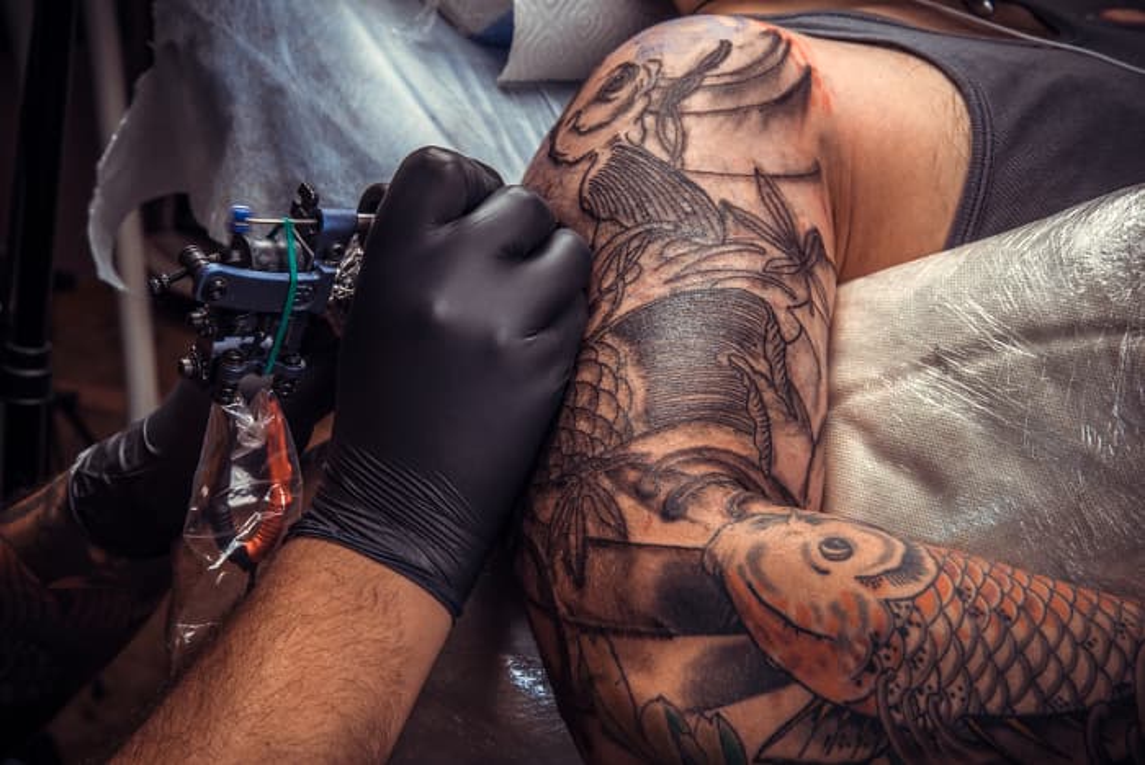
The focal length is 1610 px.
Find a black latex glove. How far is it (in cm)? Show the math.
Position in the image: (449, 371)
Edges: (403, 574), (491, 172)
Apparent size = √((491 − 403)² + (574 − 172)²) = 412 px
Physical size ≈ 14.5 cm
Distance = focal length × physical size / apparent size = 1610 × 14.5 / 412 = 56.7 cm
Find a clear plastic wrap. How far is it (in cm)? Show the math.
Position in the image: (231, 517)
Edges: (182, 664), (270, 393)
Apparent size = √((270 − 182)² + (664 − 393)²) = 285 px
Physical size ≈ 10.5 cm
Distance = focal length × physical size / apparent size = 1610 × 10.5 / 285 = 59.3 cm
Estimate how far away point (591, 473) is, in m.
0.56
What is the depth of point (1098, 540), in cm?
53.4
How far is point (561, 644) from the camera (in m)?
0.55
